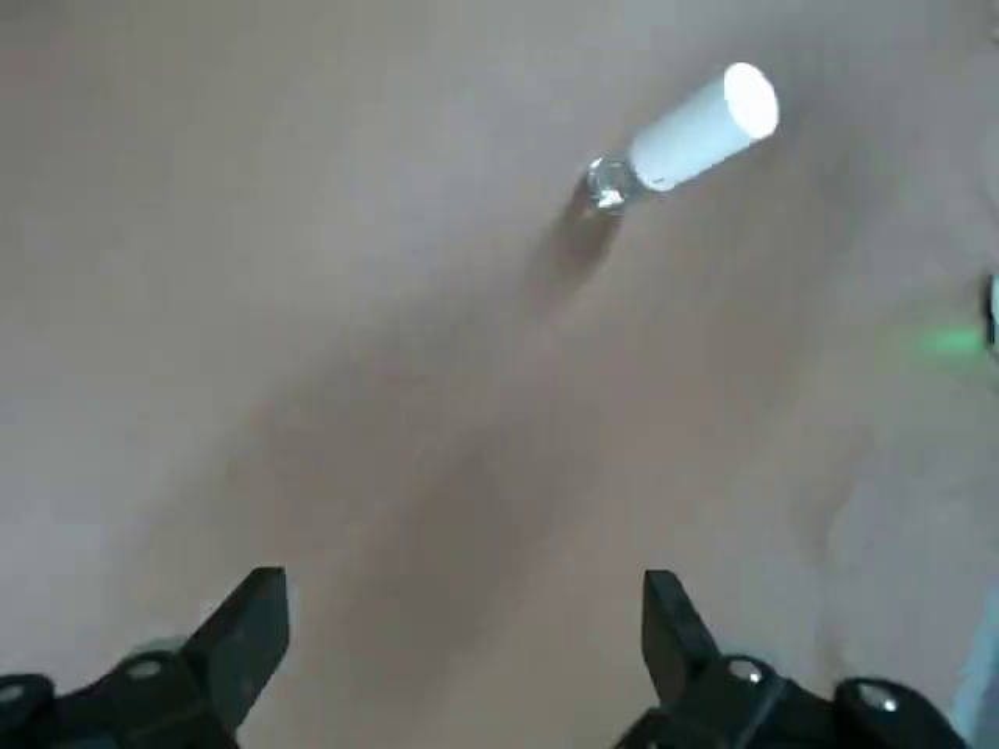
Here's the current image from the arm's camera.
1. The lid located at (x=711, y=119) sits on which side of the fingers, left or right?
Right.
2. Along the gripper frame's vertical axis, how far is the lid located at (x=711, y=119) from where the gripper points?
214 millimetres up.
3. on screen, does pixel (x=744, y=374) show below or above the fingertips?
Above.
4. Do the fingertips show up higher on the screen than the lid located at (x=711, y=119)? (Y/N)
N.
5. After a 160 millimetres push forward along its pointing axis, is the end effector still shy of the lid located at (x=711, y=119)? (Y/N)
Y.
